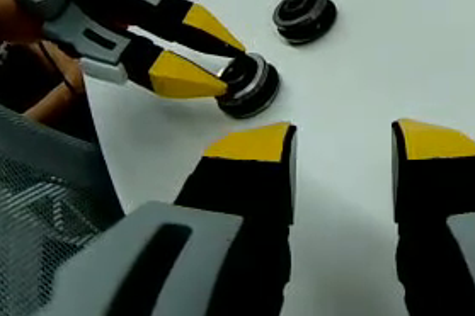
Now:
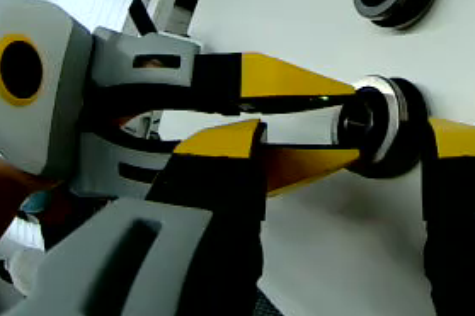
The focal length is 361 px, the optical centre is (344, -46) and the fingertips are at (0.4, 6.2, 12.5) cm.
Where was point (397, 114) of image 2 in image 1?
[257, 81]
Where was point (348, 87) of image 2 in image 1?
[242, 49]
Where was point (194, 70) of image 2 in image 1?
out of view
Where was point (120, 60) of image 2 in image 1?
out of view
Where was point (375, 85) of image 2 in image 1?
[256, 59]
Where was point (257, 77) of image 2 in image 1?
[194, 15]
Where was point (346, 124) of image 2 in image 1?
[229, 71]
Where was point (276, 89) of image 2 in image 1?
[201, 26]
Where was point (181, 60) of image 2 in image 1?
out of view
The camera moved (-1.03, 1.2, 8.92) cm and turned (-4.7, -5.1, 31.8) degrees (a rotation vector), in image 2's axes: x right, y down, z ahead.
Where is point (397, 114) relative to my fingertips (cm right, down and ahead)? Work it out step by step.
Match in image 1: (257, 81)
Lens distortion: large, but it mostly cancels out here
Without the rotation = (257, 81) rotated by (4.7, 5.1, -31.8) degrees = (359, 66)
Disparity in y = 66 - 114 = -48 px
Pixels from centre = 66 - (-46) = 112 px
Depth = (focal length × move down - pixels from centre × move ahead) / disparity = (361 × 1.2 - 112 × 8.92) / (-48) = (433.2 - 999.04) / (-48) = -565.84 / (-48) = 11.8 cm
Right of the camera ≈ 1.9 cm
Down from the camera ≈ 5.7 cm
From the fingertips = (right, down, depth) - fingertips = (1.9, 5.7, 11.8) - (0.4, 6.2, 12.5) = (1.5, -0.5, -0.7) cm
Between the fingers? yes
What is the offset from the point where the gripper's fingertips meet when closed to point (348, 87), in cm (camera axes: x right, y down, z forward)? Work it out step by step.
Match in image 1: (242, 49)
Lens distortion: too large to triangulate
Depth by eye ≈ 13.9 cm
Right of the camera ≈ 0.2 cm
Down from the camera ≈ 5.4 cm
From the fingertips = (right, down, depth) - fingertips = (0.2, 5.4, 13.9) - (0.4, 6.2, 12.5) = (-0.2, -0.8, 1.4) cm
Between the fingers? maybe
